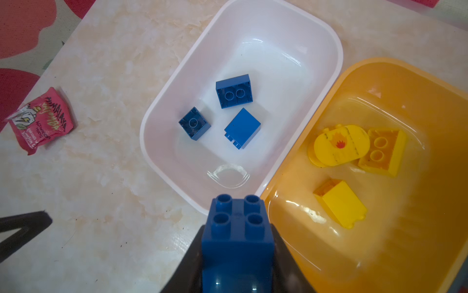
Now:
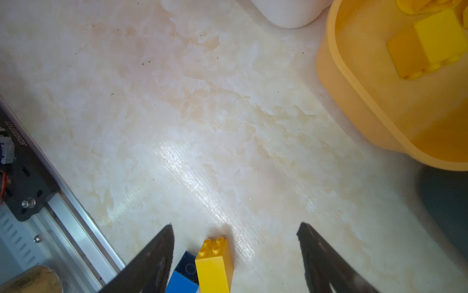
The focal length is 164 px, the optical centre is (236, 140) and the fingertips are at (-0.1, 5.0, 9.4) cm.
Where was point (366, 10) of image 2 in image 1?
[290, 170]
